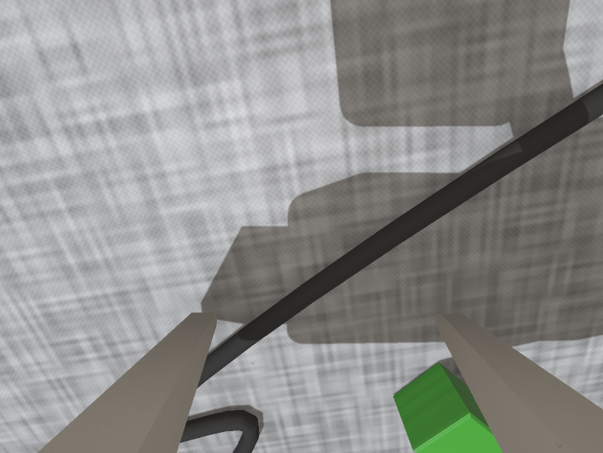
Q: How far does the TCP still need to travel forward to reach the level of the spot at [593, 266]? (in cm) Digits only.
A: 0.6
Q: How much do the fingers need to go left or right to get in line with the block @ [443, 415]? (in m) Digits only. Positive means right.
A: 0.037
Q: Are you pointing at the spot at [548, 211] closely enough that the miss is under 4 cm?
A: no
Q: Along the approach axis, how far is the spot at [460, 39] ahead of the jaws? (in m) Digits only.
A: 0.006
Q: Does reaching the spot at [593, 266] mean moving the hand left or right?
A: right
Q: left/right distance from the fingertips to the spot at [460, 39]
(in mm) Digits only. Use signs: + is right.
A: 30
